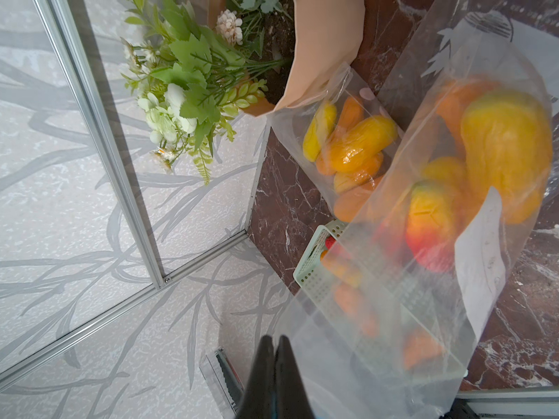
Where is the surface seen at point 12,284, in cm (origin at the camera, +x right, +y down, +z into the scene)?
(-57.1, 15.0, 48.1)

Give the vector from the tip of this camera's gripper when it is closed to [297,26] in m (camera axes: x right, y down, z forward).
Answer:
(0.022, -0.240, 0.167)

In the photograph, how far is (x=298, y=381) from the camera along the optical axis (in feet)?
0.229

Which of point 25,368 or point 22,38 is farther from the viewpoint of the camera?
point 25,368

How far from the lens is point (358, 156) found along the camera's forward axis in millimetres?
396

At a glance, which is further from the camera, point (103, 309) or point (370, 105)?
point (103, 309)

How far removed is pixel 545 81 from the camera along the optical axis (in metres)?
0.267

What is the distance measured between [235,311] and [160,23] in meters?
0.858

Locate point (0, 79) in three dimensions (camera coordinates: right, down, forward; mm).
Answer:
(-350, -153, 284)

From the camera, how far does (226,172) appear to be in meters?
0.715

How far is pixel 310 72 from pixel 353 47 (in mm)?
119

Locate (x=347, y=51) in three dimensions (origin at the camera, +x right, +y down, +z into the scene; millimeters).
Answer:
(104, -227, 367)

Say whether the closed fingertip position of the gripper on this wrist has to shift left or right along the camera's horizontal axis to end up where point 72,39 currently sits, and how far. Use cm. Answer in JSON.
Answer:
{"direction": "left", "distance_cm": 25.9}

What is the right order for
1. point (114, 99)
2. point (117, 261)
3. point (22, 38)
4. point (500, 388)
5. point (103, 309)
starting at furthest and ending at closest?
point (103, 309) → point (117, 261) → point (500, 388) → point (114, 99) → point (22, 38)

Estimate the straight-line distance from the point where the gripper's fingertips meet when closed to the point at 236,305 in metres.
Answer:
0.893

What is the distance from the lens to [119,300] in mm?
786

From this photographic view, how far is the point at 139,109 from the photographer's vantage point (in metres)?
0.420

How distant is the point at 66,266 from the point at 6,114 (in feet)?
1.215

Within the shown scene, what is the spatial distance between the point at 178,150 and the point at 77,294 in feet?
1.891

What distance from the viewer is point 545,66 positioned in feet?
0.870

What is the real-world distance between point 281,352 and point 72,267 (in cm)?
70.0

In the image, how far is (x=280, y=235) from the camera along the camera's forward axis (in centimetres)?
82.7

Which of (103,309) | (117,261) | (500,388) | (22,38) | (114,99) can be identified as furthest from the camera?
(103,309)

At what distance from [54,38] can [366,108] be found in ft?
1.428

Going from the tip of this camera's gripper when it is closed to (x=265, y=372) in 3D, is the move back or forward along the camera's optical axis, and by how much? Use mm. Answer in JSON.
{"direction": "back", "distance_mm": 22}

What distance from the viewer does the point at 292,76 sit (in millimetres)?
297
